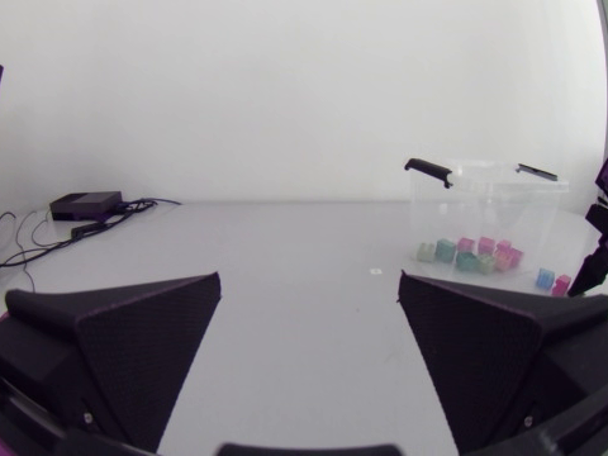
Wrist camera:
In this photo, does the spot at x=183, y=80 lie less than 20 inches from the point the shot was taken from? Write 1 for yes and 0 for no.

0

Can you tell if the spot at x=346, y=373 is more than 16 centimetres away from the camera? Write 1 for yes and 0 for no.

1

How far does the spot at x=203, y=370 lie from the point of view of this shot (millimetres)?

The distance from the camera to the spot at x=203, y=370 is 270 millimetres.

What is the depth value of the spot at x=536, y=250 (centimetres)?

The spot at x=536, y=250 lies at roughly 39.3 centimetres from the camera.

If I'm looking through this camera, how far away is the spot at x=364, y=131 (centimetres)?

In camera coordinates, the spot at x=364, y=131 has a depth of 74.1 centimetres.

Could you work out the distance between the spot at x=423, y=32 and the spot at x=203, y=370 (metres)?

Taking depth into account, the spot at x=423, y=32 and the spot at x=203, y=370 are 0.905 metres apart.

